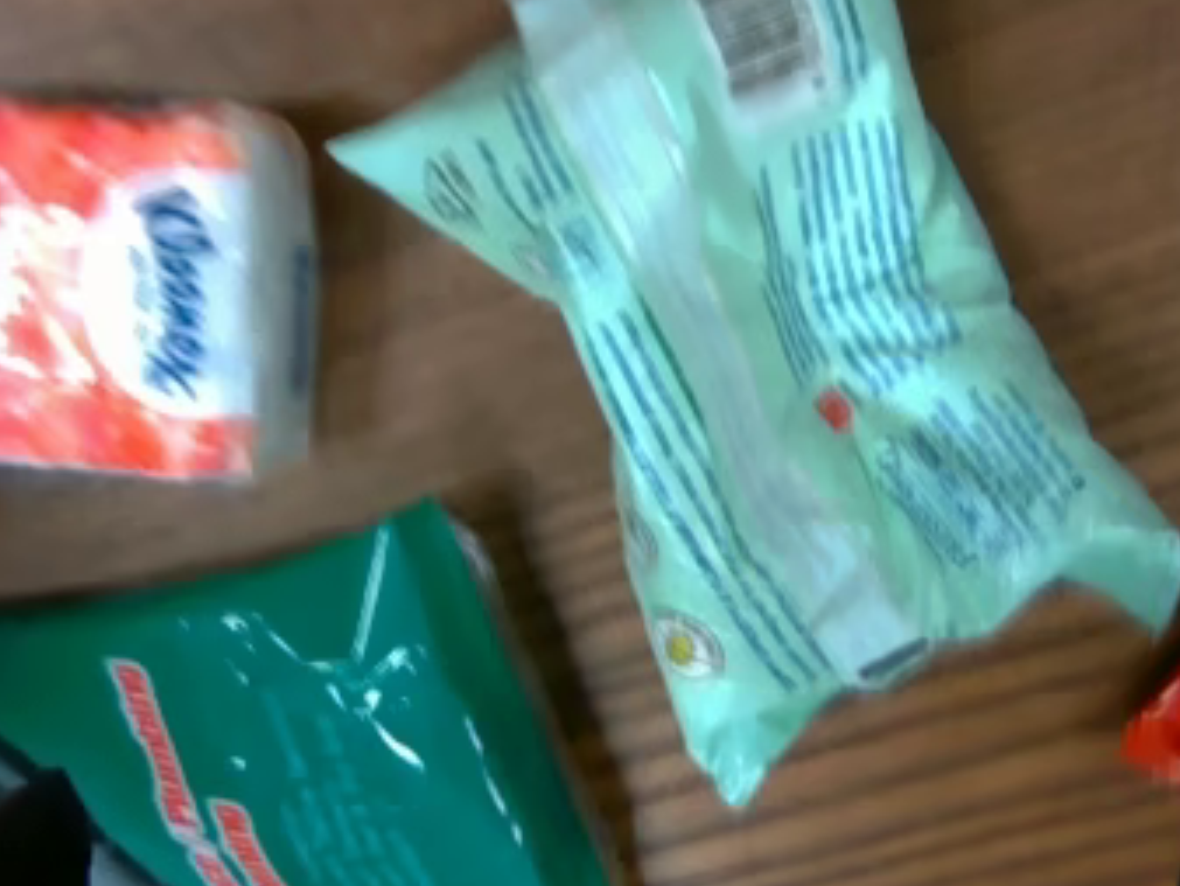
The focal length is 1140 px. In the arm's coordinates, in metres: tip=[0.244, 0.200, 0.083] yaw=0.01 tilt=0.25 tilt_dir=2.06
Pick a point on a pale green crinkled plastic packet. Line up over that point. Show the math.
Pale green crinkled plastic packet: pixel (681, 159)
Where the gripper would land: (691, 582)
Offset right in the picture ≈ -0.002 m
Offset up in the picture ≈ 0.057 m
Picture right, in the arm's axes = (cos(yaw), sin(yaw)) = (cos(0.01), sin(0.01)) = (1.000, 0.010)
Picture up, in the arm's axes = (-sin(yaw), cos(yaw)) = (-0.010, 1.000)
Move = offset right × picture right + offset up × picture up = -0.002 × (1.000, 0.010) + 0.057 × (-0.010, 1.000) = (-0.003, 0.057) m
Target = tip + move = (0.244, 0.200) + (-0.003, 0.057) = (0.241, 0.257) m
Distance to move = √((-0.003)² + 0.057²) = 0.057 m
Lined up before moving (within 0.02 m)? 0.057 ≥ 0.02, so no
